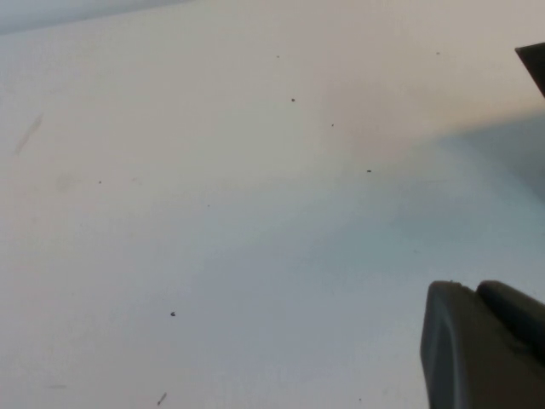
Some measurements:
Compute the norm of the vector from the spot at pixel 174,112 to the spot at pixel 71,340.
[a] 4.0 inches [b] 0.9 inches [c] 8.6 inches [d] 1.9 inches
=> [c] 8.6 inches
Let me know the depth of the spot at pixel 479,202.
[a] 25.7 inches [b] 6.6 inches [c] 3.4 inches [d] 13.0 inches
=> [d] 13.0 inches
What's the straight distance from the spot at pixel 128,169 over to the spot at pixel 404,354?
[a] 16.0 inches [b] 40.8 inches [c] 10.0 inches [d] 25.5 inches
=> [c] 10.0 inches
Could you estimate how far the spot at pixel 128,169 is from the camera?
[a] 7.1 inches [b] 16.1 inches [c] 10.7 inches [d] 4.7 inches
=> [b] 16.1 inches
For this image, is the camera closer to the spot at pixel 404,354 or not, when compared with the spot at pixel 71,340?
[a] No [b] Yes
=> [b] Yes
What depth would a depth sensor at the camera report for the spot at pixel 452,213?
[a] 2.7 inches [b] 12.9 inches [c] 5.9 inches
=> [b] 12.9 inches
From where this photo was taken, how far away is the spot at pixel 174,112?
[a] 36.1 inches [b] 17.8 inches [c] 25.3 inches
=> [b] 17.8 inches
